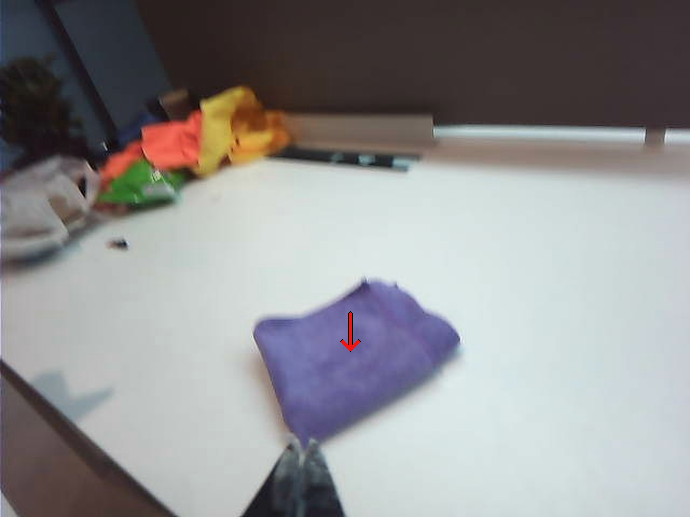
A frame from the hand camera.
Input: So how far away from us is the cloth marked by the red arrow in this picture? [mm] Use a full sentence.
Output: The cloth marked by the red arrow has a depth from the camera of 464 mm.
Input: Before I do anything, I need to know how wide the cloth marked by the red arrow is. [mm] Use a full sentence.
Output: The true width of the cloth marked by the red arrow is 166 mm.
